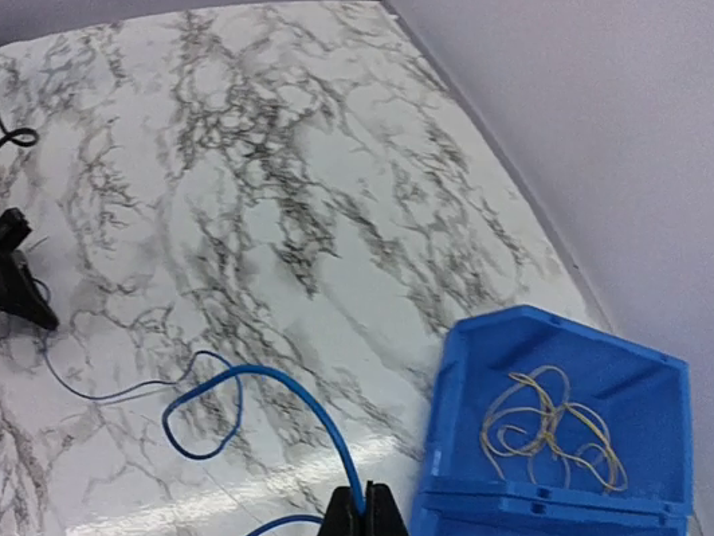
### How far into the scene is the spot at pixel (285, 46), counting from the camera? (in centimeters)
roughly 64.1 centimeters

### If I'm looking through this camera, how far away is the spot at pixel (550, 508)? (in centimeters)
roughly 27.8 centimeters

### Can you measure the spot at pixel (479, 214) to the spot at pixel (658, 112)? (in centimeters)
roughly 24.8 centimeters

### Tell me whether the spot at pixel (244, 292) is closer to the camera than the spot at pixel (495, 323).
no

